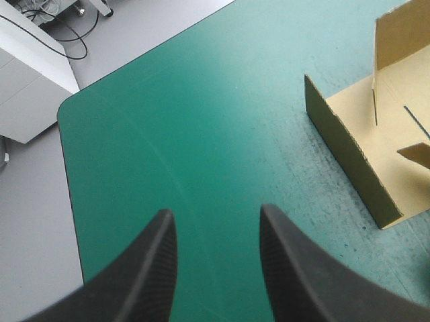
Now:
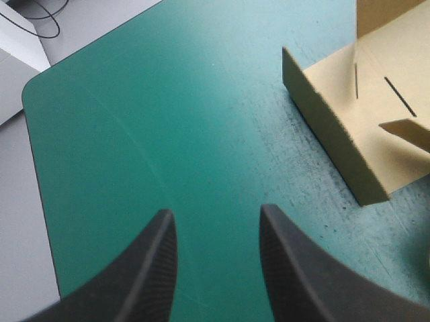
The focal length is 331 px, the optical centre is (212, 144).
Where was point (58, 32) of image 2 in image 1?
[85, 53]
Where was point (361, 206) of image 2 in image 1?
[380, 226]
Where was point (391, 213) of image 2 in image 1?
[411, 234]
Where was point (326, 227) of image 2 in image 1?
[346, 246]
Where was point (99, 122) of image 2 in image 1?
[128, 139]
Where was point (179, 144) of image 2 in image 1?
[203, 161]
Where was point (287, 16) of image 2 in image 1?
[308, 42]
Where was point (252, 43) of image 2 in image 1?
[274, 67]
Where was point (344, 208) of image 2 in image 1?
[364, 228]
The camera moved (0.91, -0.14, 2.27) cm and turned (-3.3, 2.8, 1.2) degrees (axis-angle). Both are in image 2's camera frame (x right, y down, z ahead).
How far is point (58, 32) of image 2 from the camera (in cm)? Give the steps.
In image 1: (85, 53)
Lens distortion: small
With the camera's turn undone = (85, 53) rotated by (3.3, -2.8, -1.2) degrees = (61, 33)
Shift in x = 61 − 58 = 3 px, too small to triangulate
Estimated depth ≈ 174.3 cm
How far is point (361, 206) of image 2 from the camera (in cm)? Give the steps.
In image 1: (380, 226)
Lens distortion: small
With the camera's turn undone = (380, 226) rotated by (3.3, -2.8, -1.2) degrees = (360, 201)
Shift in y = 201 − 206 = -5 px, too small to triangulate
Estimated depth ≈ 38.3 cm
